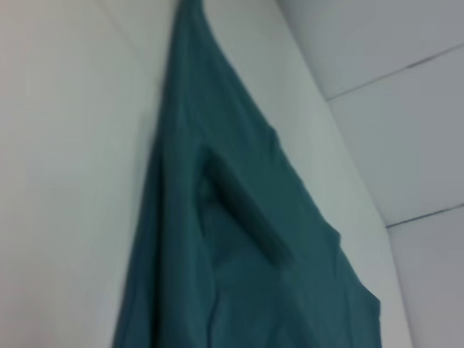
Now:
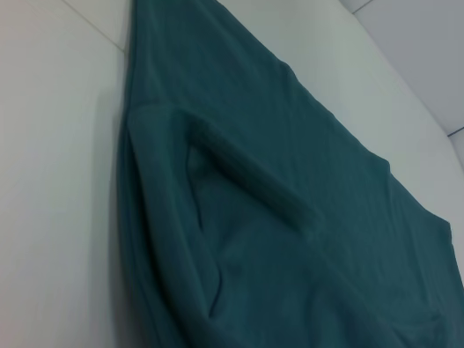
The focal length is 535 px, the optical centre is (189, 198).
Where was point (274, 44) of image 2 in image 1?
[266, 110]
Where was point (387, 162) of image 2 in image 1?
[339, 234]
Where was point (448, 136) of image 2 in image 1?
[386, 227]
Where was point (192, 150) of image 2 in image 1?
[203, 180]
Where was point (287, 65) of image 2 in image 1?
[275, 130]
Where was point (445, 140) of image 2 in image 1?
[384, 231]
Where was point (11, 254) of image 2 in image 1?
[75, 225]
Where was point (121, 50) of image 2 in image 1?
[161, 85]
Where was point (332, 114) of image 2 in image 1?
[302, 181]
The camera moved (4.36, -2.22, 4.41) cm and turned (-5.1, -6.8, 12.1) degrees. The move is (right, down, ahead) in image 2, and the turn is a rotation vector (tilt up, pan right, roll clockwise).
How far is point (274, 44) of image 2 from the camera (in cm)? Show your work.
Match in image 1: (266, 110)
Lens distortion: small
Corrected for the turn = (266, 110) rotated by (5.1, 6.8, -12.1) degrees = (308, 36)
Disparity in x = 308 - 274 = 34 px
Pixels from centre = 308 - 189 = 119 px
Depth = (focal length * move right - pixels from centre * move ahead) / disparity = (535 * 4.36 - 119 * 4.41) / 34 = (2332.6 - 524.79) / 34 = 1807.81 / 34 = 53.2 cm
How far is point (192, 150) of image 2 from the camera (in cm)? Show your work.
Match in image 1: (203, 180)
Lens distortion: small
Corrected for the turn = (203, 180) rotated by (5.1, 6.8, -12.1) degrees = (258, 123)
Disparity in x = 258 - 192 = 66 px
Pixels from centre = 258 - 189 = 69 px
Depth = (focal length * move right - pixels from centre * move ahead) / disparity = (535 * 4.36 - 69 * 4.41) / 66 = (2332.6 - 304.29) / 66 = 2028.31 / 66 = 30.7 cm
